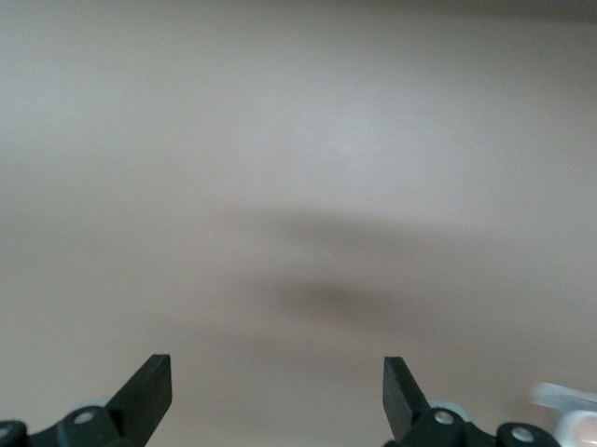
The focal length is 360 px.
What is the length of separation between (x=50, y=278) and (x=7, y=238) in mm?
82

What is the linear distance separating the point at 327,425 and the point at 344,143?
365 millimetres

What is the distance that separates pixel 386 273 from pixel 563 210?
20.8cm

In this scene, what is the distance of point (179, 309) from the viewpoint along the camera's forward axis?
0.48m

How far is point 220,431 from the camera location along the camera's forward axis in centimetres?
49.9

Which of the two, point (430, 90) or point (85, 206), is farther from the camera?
point (85, 206)

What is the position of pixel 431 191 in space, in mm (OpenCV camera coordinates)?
(150, -42, 417)

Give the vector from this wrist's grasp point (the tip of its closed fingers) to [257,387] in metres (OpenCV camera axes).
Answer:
(-0.048, 0.153, 0.318)

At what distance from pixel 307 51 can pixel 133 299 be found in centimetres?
38.7

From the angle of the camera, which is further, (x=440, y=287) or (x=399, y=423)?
(x=440, y=287)

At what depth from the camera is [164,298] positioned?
480mm

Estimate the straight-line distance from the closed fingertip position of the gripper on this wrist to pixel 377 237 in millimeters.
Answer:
292

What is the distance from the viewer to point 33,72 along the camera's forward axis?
0.46 metres

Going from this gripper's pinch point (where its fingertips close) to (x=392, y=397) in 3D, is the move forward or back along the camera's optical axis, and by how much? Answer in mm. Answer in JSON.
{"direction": "back", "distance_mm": 32}

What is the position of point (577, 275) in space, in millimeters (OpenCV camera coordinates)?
(317, 55, 411)

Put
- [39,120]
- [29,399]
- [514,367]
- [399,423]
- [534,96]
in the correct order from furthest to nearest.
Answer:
[29,399] > [39,120] > [514,367] > [534,96] > [399,423]

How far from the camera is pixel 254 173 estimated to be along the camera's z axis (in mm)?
441

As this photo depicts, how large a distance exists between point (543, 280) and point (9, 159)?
69.2cm

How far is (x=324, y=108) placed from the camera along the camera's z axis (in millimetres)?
419

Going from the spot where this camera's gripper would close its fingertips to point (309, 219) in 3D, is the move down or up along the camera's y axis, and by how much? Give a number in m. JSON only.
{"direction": "up", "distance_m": 0.072}

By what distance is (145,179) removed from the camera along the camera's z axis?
1.508 ft

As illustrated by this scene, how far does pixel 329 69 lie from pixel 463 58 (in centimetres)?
14.6

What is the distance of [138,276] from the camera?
0.48 meters

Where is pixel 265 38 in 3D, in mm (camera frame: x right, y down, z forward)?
(-42, -219, 416)

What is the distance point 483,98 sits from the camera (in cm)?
39.6

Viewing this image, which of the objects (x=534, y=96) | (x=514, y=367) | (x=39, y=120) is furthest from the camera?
(x=39, y=120)
